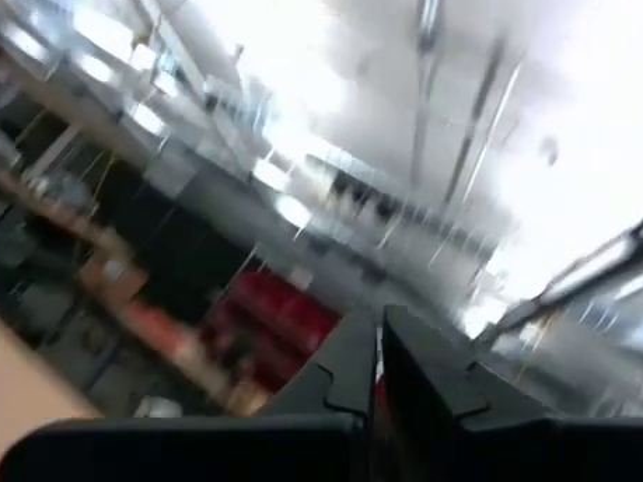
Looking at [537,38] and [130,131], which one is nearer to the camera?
[537,38]

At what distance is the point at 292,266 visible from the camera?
5007 mm

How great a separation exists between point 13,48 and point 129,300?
3.604 metres

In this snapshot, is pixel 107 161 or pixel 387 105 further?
pixel 107 161

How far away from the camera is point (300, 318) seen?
4436 mm

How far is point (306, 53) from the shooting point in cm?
294.5

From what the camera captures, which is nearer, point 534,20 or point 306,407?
point 306,407

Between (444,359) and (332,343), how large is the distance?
2.0cm

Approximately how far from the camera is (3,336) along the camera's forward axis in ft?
3.936

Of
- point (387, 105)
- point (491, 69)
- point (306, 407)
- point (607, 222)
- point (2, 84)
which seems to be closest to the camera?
point (306, 407)

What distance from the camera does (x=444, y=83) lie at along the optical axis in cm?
242.9

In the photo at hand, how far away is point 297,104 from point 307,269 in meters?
2.029

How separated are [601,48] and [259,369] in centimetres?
332.9

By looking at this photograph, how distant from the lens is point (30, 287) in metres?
3.186

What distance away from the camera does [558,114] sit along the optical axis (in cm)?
213.2

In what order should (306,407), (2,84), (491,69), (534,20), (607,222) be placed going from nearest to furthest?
(306,407) → (534,20) → (491,69) → (607,222) → (2,84)

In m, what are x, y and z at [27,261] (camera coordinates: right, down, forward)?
(-2.037, 0.142, 3.223)

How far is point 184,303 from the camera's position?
13.053 feet

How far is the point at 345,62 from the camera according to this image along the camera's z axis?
2791 mm

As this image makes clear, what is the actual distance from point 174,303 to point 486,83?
299.8cm

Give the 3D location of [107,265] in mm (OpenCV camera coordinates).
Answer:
(-1427, 165, 3087)

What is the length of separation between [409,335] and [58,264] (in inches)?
146.10

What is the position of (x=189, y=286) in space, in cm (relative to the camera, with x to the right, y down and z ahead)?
(-117.8, 41.1, 413.1)
